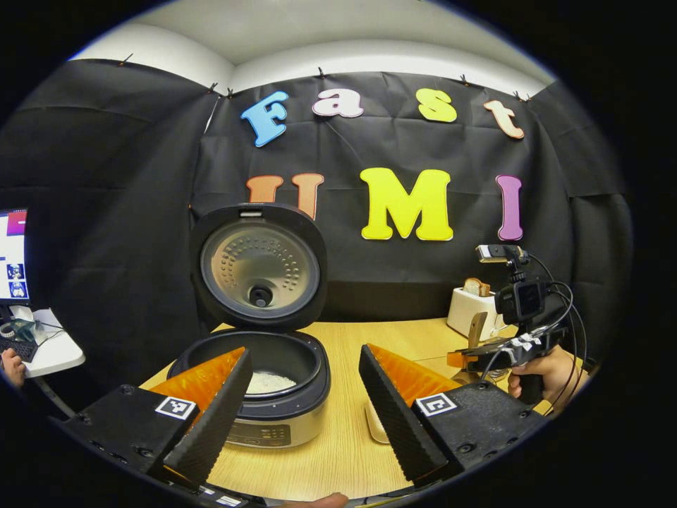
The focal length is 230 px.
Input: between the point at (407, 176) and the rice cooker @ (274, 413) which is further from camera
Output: point at (407, 176)
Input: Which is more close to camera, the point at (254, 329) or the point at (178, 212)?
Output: point at (254, 329)
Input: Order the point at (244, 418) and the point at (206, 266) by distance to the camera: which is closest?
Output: point at (244, 418)
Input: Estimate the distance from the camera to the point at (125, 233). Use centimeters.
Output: 53.0
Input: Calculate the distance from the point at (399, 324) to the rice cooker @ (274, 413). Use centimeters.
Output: 66.0
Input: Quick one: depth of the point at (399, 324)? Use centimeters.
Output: 74.5
